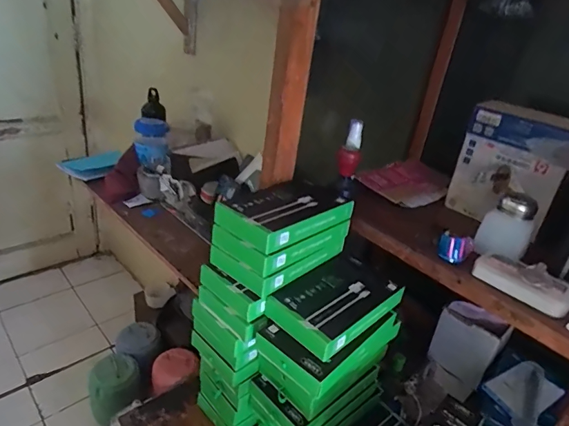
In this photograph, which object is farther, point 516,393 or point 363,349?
point 516,393

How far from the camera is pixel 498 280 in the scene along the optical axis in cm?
43.6

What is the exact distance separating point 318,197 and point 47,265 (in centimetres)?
160.7

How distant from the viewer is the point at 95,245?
73.09 inches

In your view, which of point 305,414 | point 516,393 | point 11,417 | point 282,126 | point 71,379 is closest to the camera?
point 305,414

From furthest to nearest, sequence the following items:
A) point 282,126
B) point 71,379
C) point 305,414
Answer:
1. point 71,379
2. point 282,126
3. point 305,414

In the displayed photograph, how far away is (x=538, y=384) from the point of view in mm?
611

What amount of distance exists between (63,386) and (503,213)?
4.745 feet

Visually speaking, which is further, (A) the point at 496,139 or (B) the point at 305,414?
(A) the point at 496,139

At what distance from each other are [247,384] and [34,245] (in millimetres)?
1459

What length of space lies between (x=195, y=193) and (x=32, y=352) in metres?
1.020

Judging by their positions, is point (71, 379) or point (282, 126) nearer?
point (282, 126)

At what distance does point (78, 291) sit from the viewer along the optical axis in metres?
1.683

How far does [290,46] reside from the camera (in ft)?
1.563

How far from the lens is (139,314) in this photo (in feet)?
5.041

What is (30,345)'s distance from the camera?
1.523 m

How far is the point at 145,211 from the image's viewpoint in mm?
1016

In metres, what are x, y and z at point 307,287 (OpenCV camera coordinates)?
(0.027, 0.086, 0.477)

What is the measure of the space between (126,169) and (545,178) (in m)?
0.964

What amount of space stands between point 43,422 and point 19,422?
0.214 feet

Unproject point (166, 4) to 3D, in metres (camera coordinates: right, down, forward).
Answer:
(-0.426, -0.752, 1.473)

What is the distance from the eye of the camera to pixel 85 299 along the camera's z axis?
1699 mm

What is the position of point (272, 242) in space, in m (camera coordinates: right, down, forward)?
(-0.013, 0.031, 0.434)
